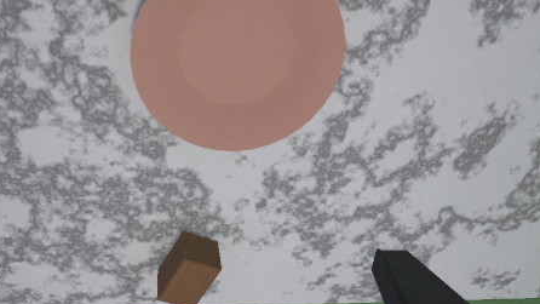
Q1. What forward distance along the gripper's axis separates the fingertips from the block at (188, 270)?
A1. 21.1 cm.

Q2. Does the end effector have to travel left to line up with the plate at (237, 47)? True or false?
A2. False.

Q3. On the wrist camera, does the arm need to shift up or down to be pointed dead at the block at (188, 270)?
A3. Down.

